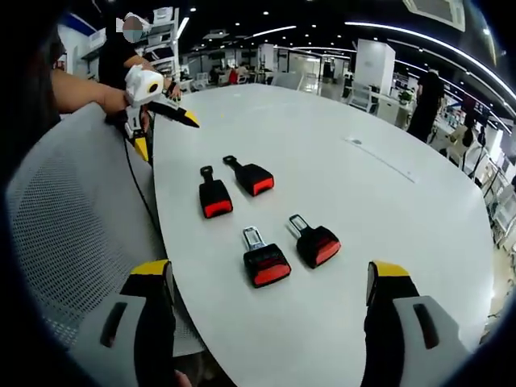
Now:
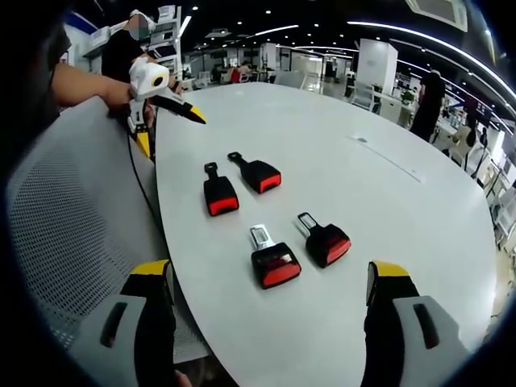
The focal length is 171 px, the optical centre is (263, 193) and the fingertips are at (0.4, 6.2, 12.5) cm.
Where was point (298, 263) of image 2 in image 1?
[288, 263]
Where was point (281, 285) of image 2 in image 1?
[272, 284]
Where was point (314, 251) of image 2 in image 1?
[304, 252]
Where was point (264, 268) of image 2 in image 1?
[256, 268]
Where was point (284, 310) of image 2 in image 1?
[276, 310]
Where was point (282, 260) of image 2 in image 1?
[273, 260]
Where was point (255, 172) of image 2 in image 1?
[248, 176]
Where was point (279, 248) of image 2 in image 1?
[270, 249]
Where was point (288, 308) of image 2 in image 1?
[280, 307]
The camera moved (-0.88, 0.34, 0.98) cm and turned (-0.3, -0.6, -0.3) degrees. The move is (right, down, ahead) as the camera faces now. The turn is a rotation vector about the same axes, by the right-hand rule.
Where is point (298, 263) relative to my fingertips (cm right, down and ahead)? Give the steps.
Match in image 1: (288, 263)
Lens distortion: small
With the camera's turn undone = (288, 263) rotated by (0.3, 0.6, 0.3) degrees = (289, 262)
Shift in x = 289 - 298 = -9 px, too small to triangulate
Estimated depth ≈ 19.3 cm
Right of the camera ≈ 4.3 cm
Down from the camera ≈ 8.5 cm
Offset = (right, down, depth) - fingertips = (4.3, 8.5, 19.3) - (0.4, 6.2, 12.5) = (3.9, 2.3, 6.8) cm
Would closing now pinch that exact spot? no
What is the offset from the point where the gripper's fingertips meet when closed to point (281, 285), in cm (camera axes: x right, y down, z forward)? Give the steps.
Match in image 1: (272, 284)
Lens distortion: too large to triangulate
Estimated depth ≈ 18.7 cm
Right of the camera ≈ 2.2 cm
Down from the camera ≈ 11.2 cm
Offset = (right, down, depth) - fingertips = (2.2, 11.2, 18.7) - (0.4, 6.2, 12.5) = (1.8, 5.0, 6.2) cm
Would closing now pinch that exact spot? no
